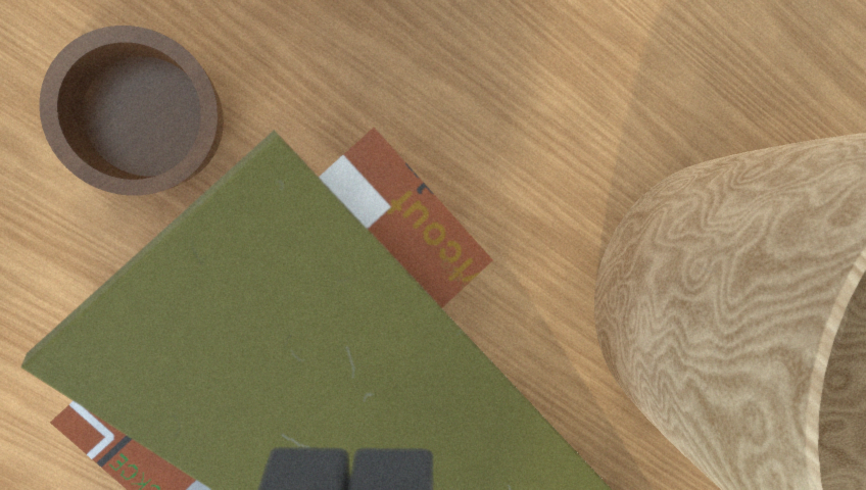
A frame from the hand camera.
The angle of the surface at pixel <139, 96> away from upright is 90°.
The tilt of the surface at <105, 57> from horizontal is 86°.
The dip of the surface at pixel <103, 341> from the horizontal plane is 18°.
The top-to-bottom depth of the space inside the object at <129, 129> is 1.3 centimetres.
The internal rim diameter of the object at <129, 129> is 3.1 centimetres.
